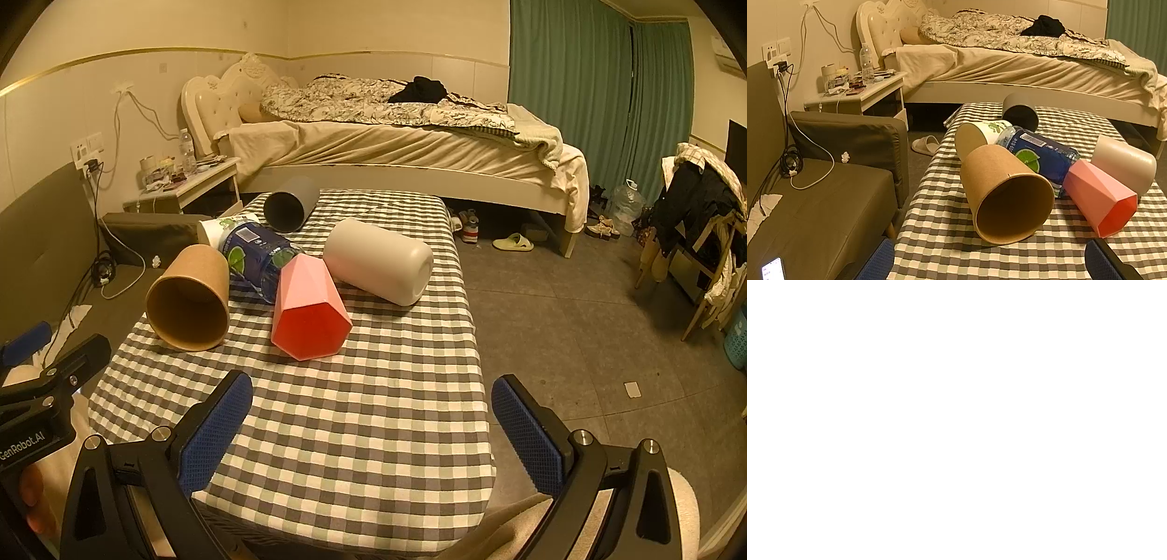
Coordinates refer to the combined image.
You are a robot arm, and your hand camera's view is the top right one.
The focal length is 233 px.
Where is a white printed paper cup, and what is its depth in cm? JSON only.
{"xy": [975, 137], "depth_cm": 32.7}
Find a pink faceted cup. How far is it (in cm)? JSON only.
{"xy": [1101, 198], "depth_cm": 23.5}
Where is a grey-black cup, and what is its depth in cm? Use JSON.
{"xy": [1020, 112], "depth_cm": 41.8}
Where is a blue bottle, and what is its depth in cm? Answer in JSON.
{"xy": [1043, 156], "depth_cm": 28.9}
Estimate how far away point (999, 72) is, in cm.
125.4
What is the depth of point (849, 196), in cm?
58.5
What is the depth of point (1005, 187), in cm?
30.1
